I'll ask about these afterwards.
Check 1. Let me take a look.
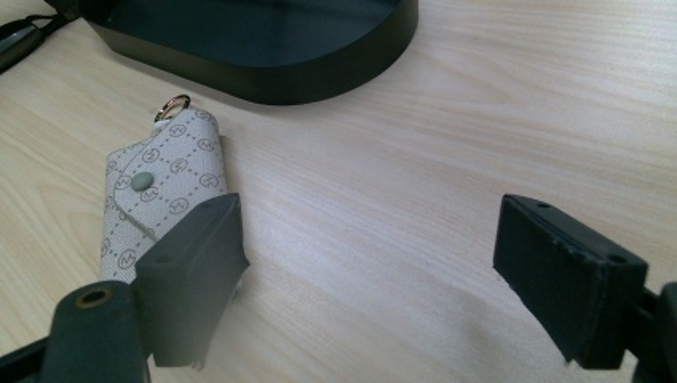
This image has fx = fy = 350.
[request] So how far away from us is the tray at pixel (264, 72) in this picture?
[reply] 190 mm
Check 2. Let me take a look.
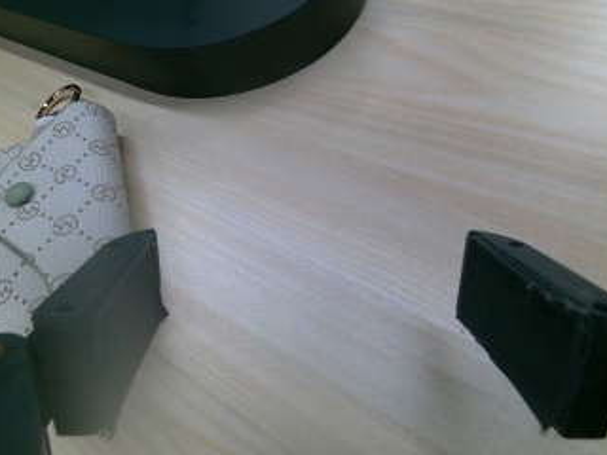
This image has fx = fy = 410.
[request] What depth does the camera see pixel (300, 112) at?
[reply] 183 mm
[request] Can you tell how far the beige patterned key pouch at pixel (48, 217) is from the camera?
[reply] 139 mm
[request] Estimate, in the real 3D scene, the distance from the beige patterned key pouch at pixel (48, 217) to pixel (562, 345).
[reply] 151 mm
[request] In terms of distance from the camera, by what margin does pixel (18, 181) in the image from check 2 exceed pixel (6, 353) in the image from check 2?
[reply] 90 mm
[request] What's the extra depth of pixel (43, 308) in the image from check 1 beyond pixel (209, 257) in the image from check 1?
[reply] 94 mm
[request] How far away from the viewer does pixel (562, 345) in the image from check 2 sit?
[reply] 68 mm
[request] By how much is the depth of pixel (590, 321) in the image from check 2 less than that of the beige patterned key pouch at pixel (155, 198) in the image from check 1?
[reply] 92 mm
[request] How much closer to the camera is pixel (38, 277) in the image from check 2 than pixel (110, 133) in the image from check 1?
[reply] 97 mm
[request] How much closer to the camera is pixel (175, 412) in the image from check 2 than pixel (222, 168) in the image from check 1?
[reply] 48 mm
